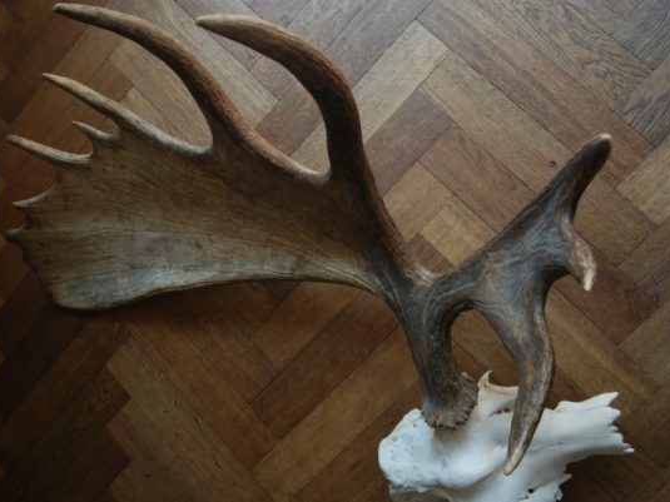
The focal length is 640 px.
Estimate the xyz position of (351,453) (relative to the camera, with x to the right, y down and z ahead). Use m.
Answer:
(0.04, 0.44, 1.39)

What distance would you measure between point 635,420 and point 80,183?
1235 millimetres

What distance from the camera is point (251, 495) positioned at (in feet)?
4.75

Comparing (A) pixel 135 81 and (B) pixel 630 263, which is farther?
(A) pixel 135 81

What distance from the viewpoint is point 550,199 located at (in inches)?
35.8

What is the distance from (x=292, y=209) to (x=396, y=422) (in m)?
0.53

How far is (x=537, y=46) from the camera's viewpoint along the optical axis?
131 cm

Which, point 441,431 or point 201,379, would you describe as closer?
point 441,431

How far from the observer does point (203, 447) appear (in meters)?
1.49

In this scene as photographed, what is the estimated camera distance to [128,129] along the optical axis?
4.07 ft

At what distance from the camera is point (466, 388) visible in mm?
1070

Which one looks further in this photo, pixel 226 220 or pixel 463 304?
pixel 226 220

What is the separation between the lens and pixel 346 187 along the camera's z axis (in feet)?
3.49

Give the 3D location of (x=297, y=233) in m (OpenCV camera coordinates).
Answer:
(-0.07, -0.03, 1.18)

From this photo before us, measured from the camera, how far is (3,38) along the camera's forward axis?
66.3 inches

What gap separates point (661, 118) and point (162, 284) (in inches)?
42.1

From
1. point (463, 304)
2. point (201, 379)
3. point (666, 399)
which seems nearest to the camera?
point (463, 304)

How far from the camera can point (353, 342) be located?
139 centimetres

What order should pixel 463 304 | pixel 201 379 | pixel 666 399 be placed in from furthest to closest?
pixel 201 379 > pixel 666 399 > pixel 463 304

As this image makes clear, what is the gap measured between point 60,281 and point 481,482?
103 cm

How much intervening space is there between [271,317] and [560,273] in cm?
74

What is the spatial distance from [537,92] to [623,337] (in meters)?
0.52

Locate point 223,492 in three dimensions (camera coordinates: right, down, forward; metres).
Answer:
(-0.26, 0.56, 1.47)
